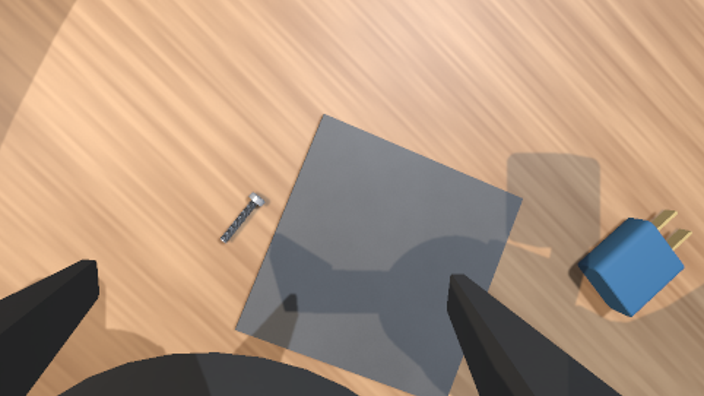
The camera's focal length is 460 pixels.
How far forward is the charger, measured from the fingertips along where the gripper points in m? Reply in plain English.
It's 0.094 m.

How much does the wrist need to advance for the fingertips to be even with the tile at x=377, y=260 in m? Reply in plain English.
0.091 m.

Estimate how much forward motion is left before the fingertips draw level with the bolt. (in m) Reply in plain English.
0.088 m from the fingertips.

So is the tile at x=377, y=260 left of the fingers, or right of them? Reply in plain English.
Right, judging by the image.

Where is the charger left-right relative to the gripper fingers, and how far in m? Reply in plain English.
That's 0.160 m right.

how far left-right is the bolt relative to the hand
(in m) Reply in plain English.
Roughly 0.023 m left for the bolt.

